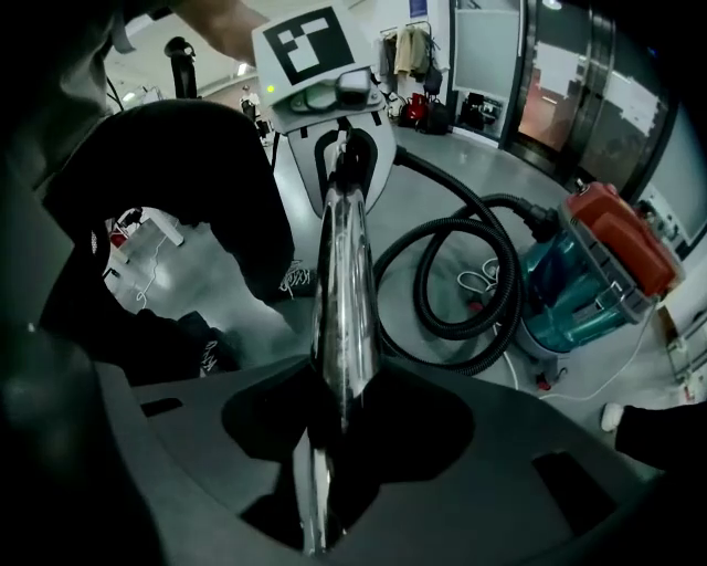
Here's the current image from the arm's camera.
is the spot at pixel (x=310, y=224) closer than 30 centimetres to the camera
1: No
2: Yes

1

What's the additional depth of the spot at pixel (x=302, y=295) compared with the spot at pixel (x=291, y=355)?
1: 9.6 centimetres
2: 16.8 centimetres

1

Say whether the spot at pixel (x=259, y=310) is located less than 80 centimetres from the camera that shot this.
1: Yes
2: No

1

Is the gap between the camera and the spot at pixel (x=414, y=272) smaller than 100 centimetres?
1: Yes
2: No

1

